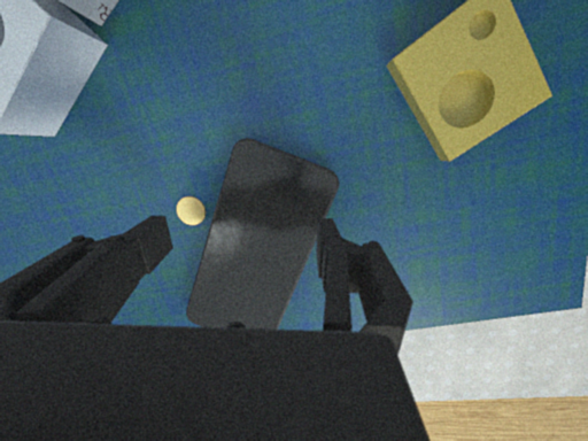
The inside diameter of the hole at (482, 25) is 0.012 m.
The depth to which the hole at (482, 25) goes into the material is 0.004 m.
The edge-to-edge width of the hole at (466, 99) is 0.028 m.
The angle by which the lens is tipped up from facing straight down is 17°.
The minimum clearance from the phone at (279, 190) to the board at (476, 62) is 0.055 m.
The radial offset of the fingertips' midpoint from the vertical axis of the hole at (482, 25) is 0.157 m.
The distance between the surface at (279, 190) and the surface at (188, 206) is 0.063 m.
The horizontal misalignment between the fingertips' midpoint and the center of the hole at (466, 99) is 0.137 m.
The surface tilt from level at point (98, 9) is 90°.
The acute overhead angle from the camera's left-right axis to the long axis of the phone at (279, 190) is 69°.
